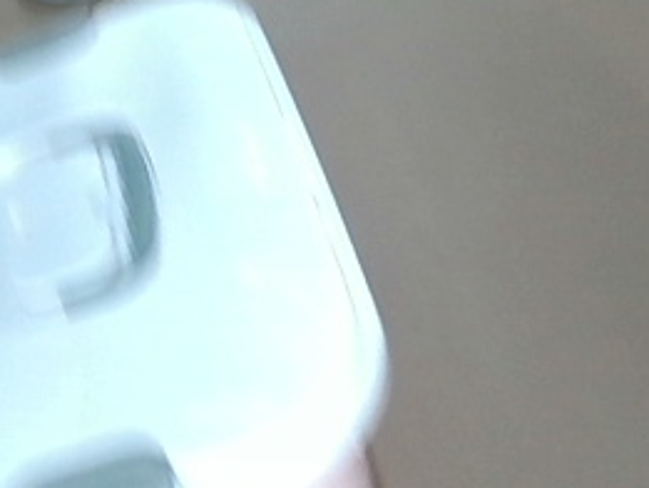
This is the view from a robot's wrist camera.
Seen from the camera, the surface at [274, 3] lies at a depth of 80.5cm.
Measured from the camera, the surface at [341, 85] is 71.4cm away.
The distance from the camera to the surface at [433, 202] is 61.6cm.
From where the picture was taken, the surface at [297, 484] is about 34.1cm away.
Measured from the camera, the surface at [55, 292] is 41.1cm away.
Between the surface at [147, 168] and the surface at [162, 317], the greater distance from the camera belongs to the surface at [147, 168].
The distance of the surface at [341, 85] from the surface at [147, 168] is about 28.6cm.
